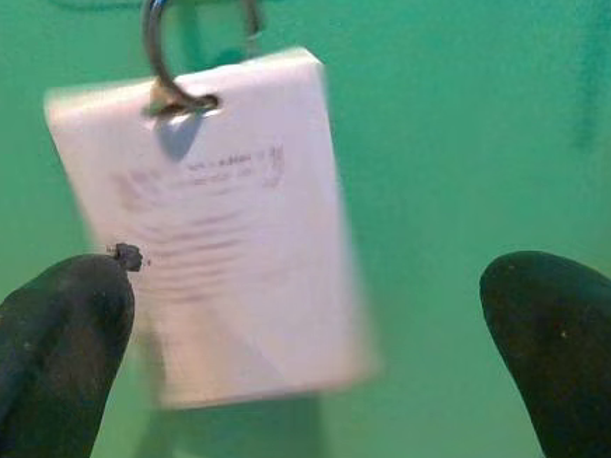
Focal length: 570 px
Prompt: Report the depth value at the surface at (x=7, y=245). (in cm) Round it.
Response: About 13 cm.

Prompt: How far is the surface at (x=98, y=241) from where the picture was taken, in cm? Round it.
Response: About 12 cm.

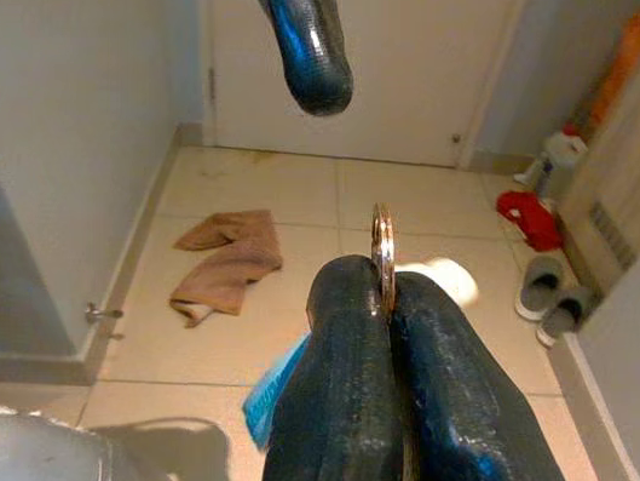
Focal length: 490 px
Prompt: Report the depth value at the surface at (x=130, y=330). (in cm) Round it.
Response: About 111 cm.

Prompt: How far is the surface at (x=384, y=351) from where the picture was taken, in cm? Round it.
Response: About 7 cm.

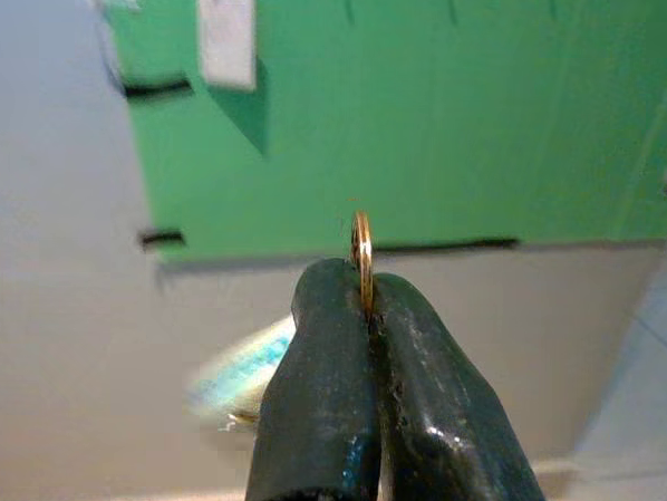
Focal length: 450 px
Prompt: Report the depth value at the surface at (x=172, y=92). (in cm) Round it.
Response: About 39 cm.

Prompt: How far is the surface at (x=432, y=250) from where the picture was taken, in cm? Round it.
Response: About 52 cm.

